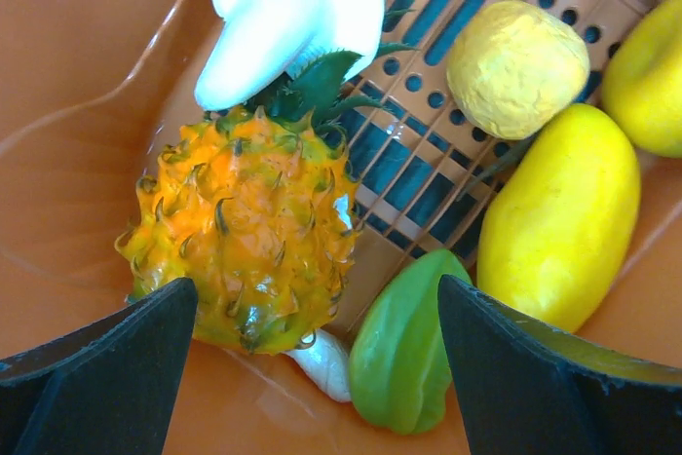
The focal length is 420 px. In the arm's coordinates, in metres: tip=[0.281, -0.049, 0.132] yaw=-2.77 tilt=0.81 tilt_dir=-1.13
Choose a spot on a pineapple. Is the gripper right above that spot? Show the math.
Pineapple: pixel (246, 229)
Spot straight below the gripper: (318, 279)
Error right in the image ≈ -0.026 m
Error up in the image ≈ 0.020 m
Image right, in the arm's axes = (cos(yaw), sin(yaw)) = (cos(-2.77), sin(-2.77)) = (-0.932, -0.363)
Image up, in the arm's axes = (-sin(yaw), cos(yaw)) = (0.363, -0.932)
Move = error right × image right + error up × image up = -0.026 × (-0.932, -0.363) + 0.020 × (0.363, -0.932) = (0.031, -0.009) m
Goal = tip + move = (0.281, -0.049) + (0.031, -0.009) = (0.312, -0.058) m
Length of the move = √(0.031² + (-0.009)²) = 0.032 m
Lined up (within 0.02 m)? 0.032 ≥ 0.02, so no
